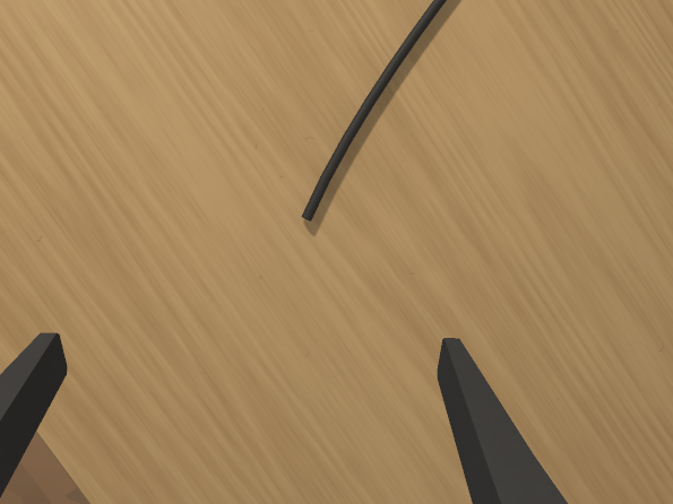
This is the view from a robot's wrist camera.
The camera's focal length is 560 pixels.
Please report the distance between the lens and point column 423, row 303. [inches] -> 14 inches.
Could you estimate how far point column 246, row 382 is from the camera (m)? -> 0.35 meters.
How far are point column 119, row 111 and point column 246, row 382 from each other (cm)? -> 19 centimeters.
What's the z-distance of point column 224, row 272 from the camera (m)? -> 0.35 meters.
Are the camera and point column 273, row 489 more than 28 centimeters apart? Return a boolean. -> True
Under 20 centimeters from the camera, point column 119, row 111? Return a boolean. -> False
